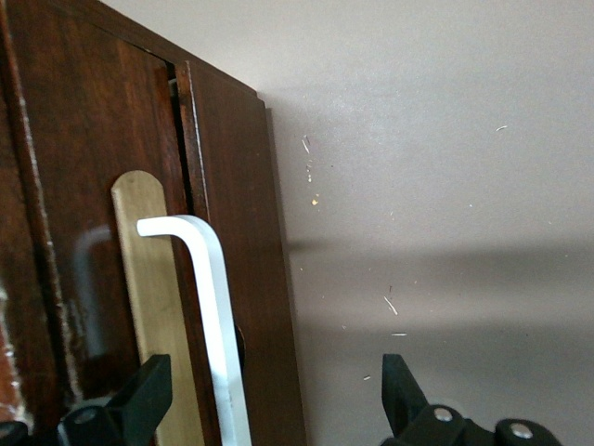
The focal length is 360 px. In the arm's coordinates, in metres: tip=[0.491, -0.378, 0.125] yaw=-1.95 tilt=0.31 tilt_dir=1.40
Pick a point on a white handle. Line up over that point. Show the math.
White handle: pixel (192, 229)
Spot straight below the gripper: (336, 280)
Gap right in the image: about -0.028 m
Gap up in the image: about 0.064 m
Image right, in the arm's axes = (cos(yaw), sin(yaw)) = (cos(-1.95), sin(-1.95)) = (-0.370, -0.929)
Image up, in the arm's axes = (-sin(yaw), cos(yaw)) = (0.929, -0.370)
Move = gap right * image right + gap up * image up = -0.028 * (-0.370, -0.929) + 0.064 * (0.929, -0.370) = (0.070, 0.002) m
Target = tip + move = (0.491, -0.378) + (0.070, 0.002) = (0.561, -0.376) m
Length of the move = sqrt(0.070^2 + 0.002^2) = 0.070 m
Already lined up (within 0.02 m)? 0.070 >= 0.02, so no
